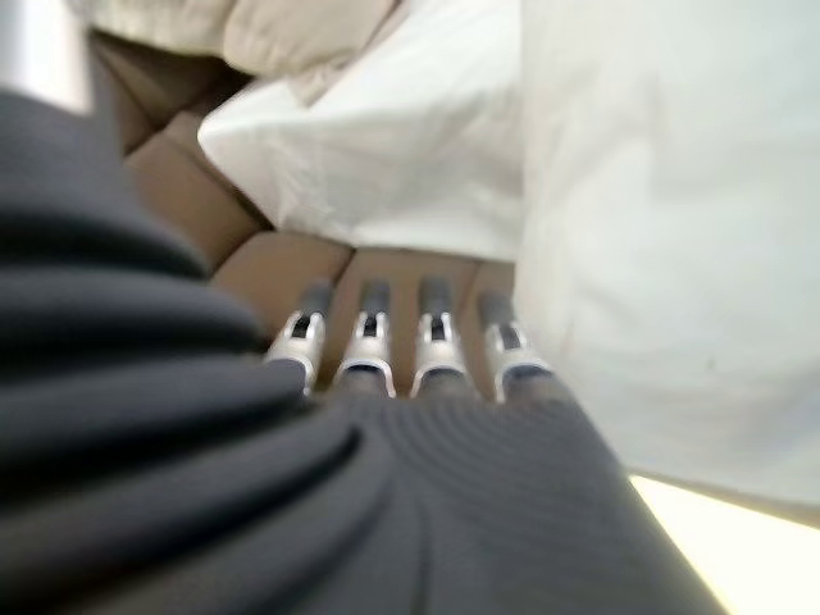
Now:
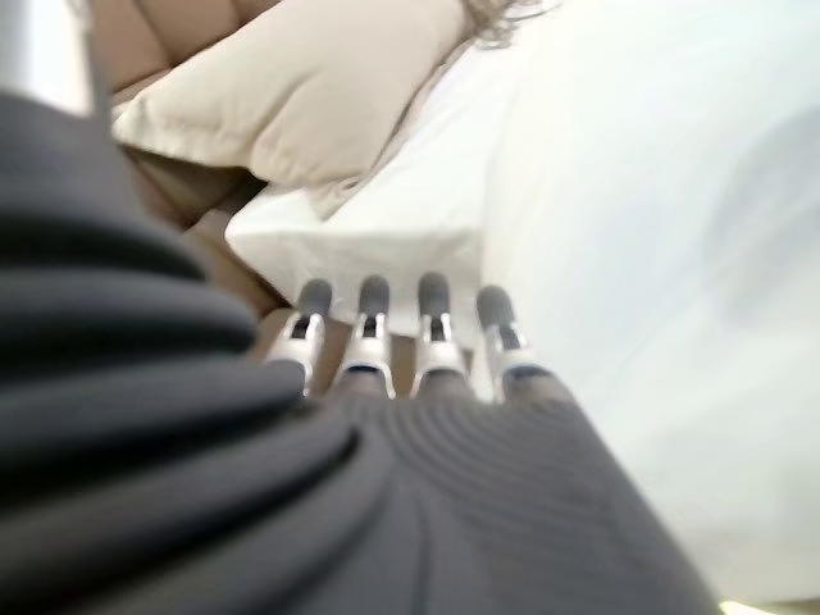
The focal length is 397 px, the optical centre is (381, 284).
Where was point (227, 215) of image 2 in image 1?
[200, 117]
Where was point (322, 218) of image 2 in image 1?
[306, 104]
